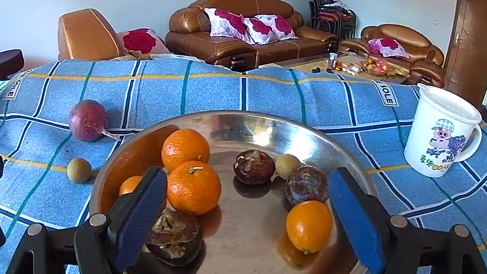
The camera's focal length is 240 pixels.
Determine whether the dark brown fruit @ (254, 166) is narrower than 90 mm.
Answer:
Yes.
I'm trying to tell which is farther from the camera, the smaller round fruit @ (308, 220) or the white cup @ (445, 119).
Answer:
The white cup.
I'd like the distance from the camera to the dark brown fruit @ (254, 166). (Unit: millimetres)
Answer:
226 mm.
